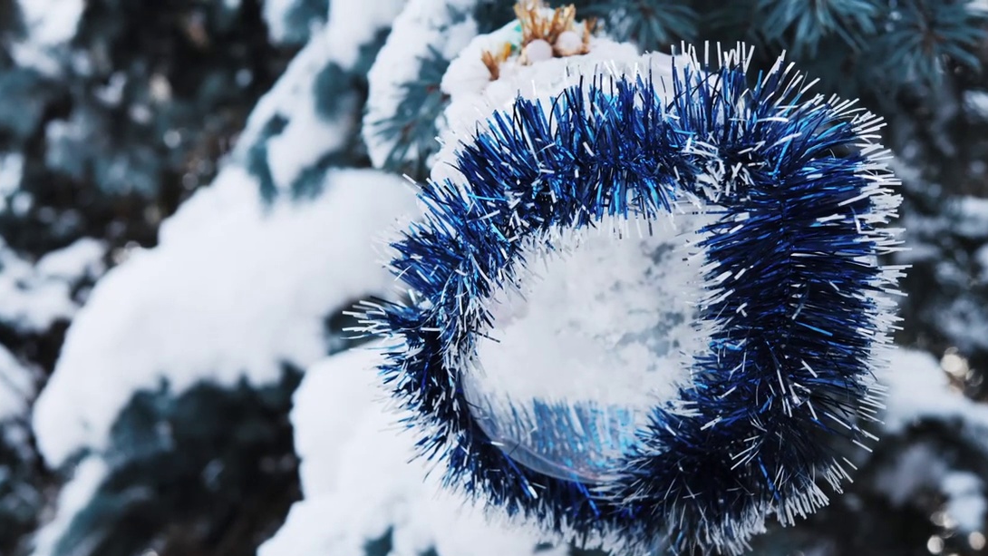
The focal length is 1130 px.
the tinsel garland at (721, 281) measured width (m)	0.170
